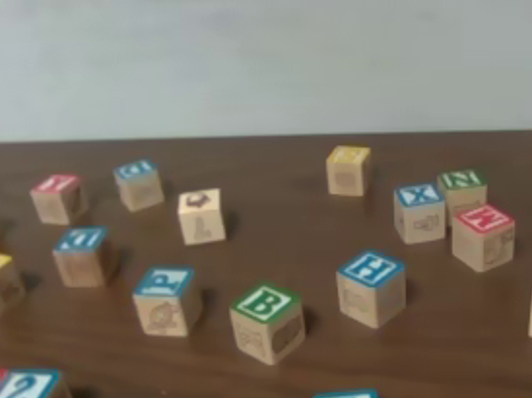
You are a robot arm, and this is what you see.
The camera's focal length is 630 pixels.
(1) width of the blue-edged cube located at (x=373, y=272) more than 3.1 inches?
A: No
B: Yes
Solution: A
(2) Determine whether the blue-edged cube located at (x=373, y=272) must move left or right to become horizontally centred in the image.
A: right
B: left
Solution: B
